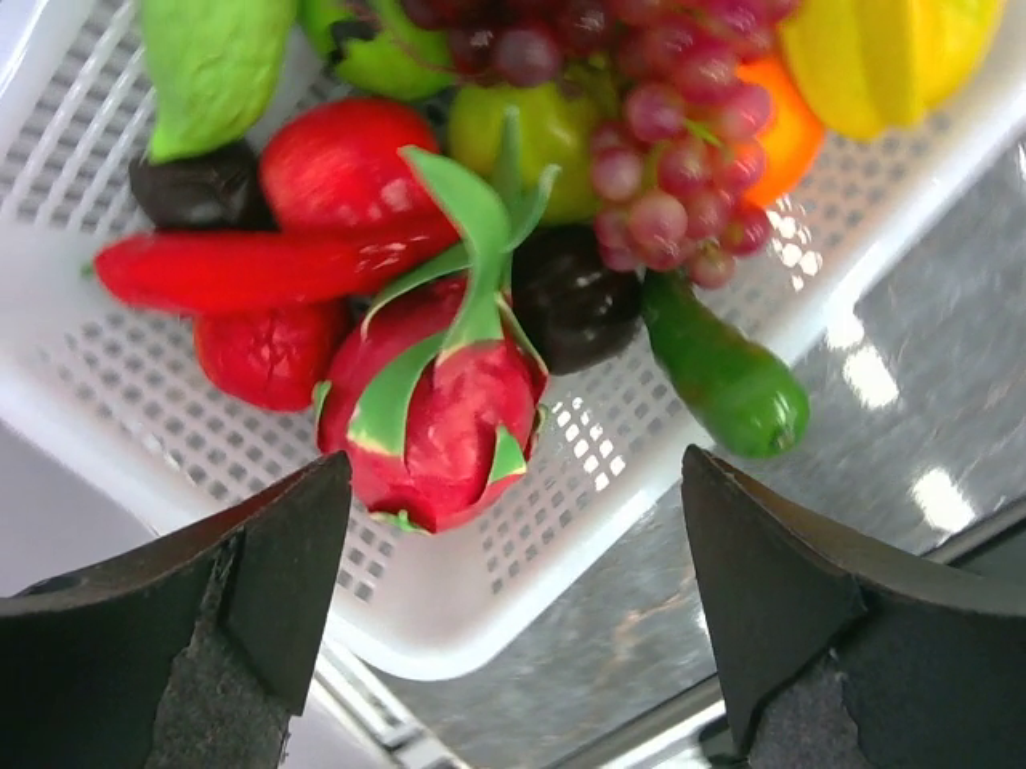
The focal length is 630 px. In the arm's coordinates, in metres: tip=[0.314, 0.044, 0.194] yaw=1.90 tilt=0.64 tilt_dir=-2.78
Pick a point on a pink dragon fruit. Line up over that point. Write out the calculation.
Pink dragon fruit: at (433, 391)
Spot straight below the gripper: (525, 374)
Offset right in the picture ≈ -0.032 m
Offset up in the picture ≈ -0.001 m
Picture right, in the arm's axes = (cos(yaw), sin(yaw)) = (cos(1.90), sin(1.90)) = (-0.323, 0.946)
Picture up, in the arm's axes = (-sin(yaw), cos(yaw)) = (-0.946, -0.323)
Move = offset right × picture right + offset up × picture up = -0.032 × (-0.323, 0.946) + (-0.001) × (-0.946, -0.323) = (0.011, -0.030) m
Target = tip + move = (0.314, 0.044) + (0.011, -0.030) = (0.325, 0.014) m
Length of the move = √(0.011² + (-0.030)²) = 0.032 m
Lined up already (within 0.02 m)? 0.032 ≥ 0.02, so no
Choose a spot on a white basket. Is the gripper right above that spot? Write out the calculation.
White basket: at (105, 388)
Spot straight below the gripper: (525, 374)
Offset right in the picture ≈ -0.169 m
Offset up in the picture ≈ -0.005 m
Picture right, in the arm's axes = (cos(yaw), sin(yaw)) = (cos(1.90), sin(1.90)) = (-0.323, 0.946)
Picture up, in the arm's axes = (-sin(yaw), cos(yaw)) = (-0.946, -0.323)
Move = offset right × picture right + offset up × picture up = -0.169 × (-0.323, 0.946) + (-0.005) × (-0.946, -0.323) = (0.059, -0.158) m
Target = tip + move = (0.314, 0.044) + (0.059, -0.158) = (0.373, -0.114) m
Length of the move = √(0.059² + (-0.158)²) = 0.169 m
Lined up (within 0.02 m)? 0.169 ≥ 0.02, so no
